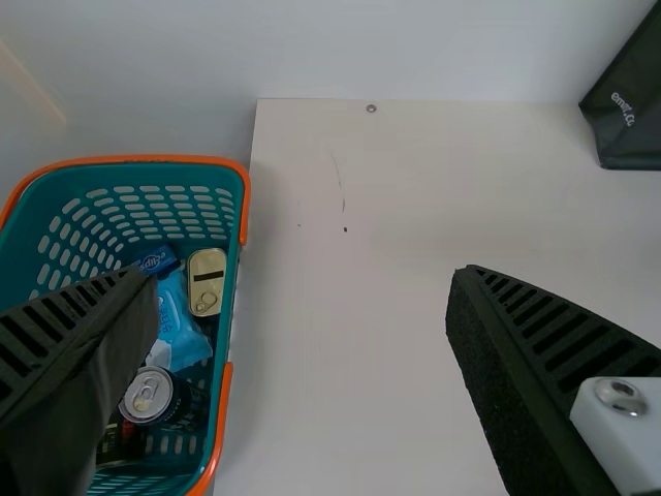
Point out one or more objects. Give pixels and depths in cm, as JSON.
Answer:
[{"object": "light blue packet", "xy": [178, 329], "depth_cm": 52.4}, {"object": "dark blue box", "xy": [158, 259], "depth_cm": 60.6}, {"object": "drink can", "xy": [148, 395], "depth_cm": 39.7}, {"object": "gold tin", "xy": [208, 282], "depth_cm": 56.3}]

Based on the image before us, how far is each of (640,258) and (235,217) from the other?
0.487m

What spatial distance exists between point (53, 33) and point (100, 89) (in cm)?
8.7

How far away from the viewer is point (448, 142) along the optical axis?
566 mm

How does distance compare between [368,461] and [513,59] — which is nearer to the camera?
[368,461]

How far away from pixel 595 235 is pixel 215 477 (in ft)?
1.689

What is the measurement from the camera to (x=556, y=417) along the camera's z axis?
0.067m

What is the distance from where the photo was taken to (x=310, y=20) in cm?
49.7

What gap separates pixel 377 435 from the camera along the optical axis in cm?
39.7

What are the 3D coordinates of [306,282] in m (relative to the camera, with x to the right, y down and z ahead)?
(-0.028, 0.047, 0.470)

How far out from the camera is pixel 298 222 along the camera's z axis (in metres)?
0.505

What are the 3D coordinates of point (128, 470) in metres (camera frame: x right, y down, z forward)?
(-0.239, 0.271, 0.472)

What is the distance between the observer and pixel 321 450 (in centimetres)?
39.1

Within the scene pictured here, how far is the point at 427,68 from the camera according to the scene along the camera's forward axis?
22.08 inches

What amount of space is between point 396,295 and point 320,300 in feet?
0.285

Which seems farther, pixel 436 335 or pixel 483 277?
pixel 436 335

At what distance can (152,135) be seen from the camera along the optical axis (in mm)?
663

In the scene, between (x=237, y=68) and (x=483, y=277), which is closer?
(x=483, y=277)
